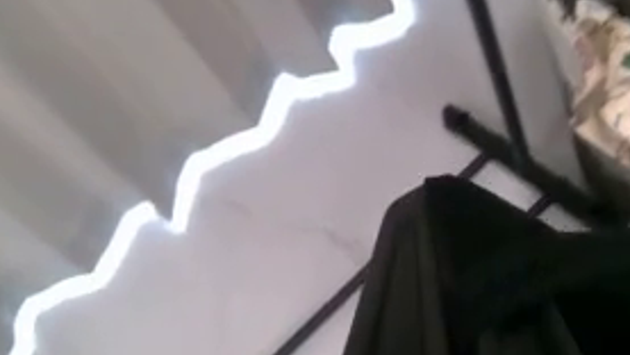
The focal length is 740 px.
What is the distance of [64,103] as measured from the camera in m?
1.228

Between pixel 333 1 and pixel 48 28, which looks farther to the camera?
pixel 333 1

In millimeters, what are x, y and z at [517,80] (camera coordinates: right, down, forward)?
(368, -173, 1323)

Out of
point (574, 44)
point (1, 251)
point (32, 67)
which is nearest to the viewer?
point (574, 44)

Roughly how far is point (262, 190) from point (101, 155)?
29.0cm

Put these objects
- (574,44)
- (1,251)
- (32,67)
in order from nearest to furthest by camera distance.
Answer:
(574,44), (32,67), (1,251)

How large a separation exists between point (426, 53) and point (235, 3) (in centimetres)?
37.3

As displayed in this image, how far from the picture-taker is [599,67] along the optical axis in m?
0.663

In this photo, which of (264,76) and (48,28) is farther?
(264,76)

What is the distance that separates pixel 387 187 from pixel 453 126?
160mm

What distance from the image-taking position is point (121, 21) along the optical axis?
1.232 m

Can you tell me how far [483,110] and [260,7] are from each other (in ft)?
1.442

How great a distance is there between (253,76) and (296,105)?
0.362 feet

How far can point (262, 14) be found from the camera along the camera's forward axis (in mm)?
1371

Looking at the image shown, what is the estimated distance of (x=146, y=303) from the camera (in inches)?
53.07

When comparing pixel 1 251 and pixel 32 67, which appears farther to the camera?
pixel 1 251

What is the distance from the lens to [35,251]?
52.91 inches

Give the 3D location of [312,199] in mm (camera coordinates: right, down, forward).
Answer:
(0, 42, 1346)

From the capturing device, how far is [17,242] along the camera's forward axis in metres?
1.315

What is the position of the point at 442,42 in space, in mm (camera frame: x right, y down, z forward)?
(251, -260, 1438)

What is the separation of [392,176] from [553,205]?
0.961ft

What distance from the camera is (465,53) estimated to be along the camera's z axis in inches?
55.16

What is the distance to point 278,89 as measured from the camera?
1482 mm
